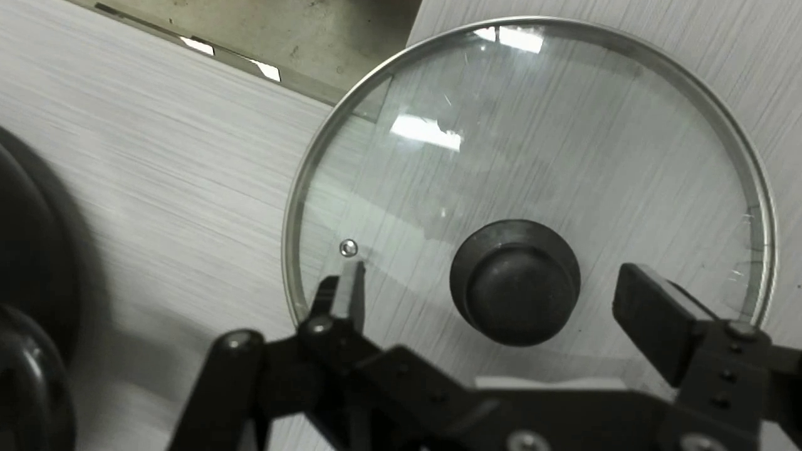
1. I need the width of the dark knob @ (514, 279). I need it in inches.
2 inches
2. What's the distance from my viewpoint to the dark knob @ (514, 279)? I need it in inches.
8 inches
